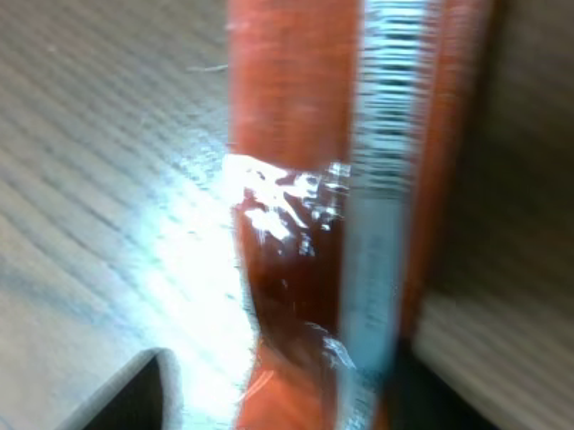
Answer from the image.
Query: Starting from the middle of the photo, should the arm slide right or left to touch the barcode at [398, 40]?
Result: Right.
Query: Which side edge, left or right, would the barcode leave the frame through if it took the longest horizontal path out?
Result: Left.
